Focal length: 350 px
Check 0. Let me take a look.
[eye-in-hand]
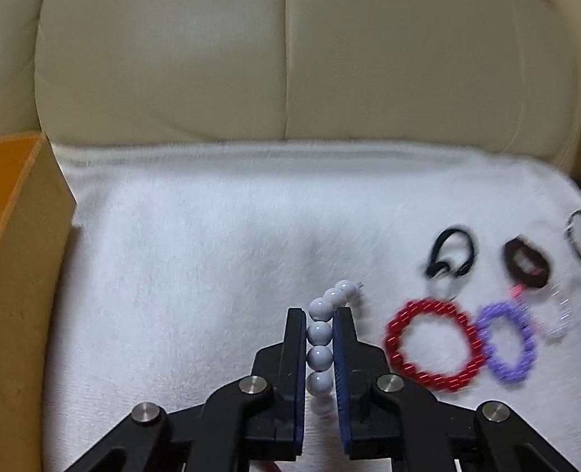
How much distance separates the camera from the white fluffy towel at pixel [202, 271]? roughly 174 millimetres
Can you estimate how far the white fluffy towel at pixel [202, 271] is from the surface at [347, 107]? roughly 205 millimetres
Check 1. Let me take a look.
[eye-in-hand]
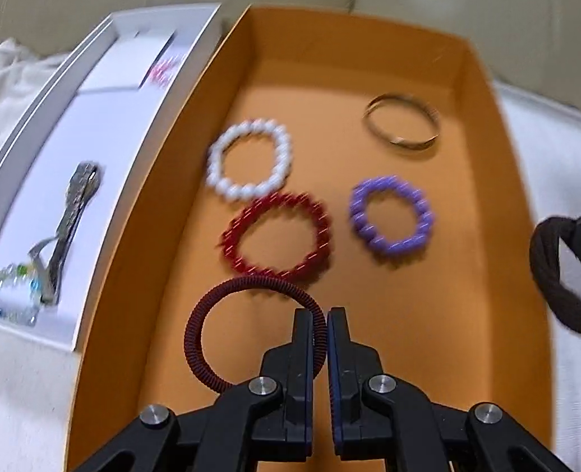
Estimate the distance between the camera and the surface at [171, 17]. roughly 314 millimetres
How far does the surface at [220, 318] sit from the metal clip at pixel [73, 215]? roughly 132 millimetres
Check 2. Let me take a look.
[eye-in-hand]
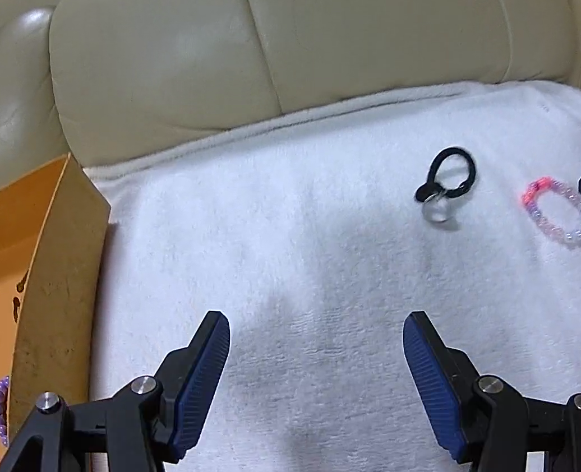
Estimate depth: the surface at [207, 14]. roughly 253 millimetres
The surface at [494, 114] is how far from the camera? roughly 261 millimetres
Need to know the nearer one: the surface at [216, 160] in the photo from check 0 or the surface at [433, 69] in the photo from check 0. the surface at [216, 160] in the photo from check 0
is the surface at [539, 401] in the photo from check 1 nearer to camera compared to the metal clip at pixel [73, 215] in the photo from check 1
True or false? true
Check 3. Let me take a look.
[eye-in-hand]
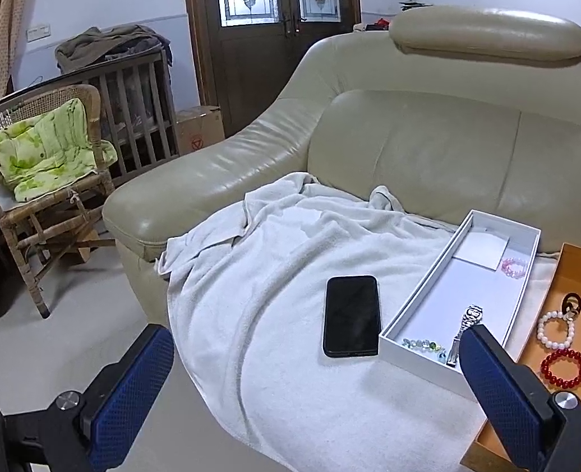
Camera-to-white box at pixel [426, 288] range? roughly 437 millimetres
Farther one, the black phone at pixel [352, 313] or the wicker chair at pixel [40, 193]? the wicker chair
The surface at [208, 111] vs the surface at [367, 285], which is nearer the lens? the surface at [367, 285]
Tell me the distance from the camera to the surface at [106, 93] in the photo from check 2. roughly 286 millimetres
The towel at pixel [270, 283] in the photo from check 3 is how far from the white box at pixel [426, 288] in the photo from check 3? roughly 220 millimetres
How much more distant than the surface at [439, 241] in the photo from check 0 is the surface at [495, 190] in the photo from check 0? roughly 39 millimetres
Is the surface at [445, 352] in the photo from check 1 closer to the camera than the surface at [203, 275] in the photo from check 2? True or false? true
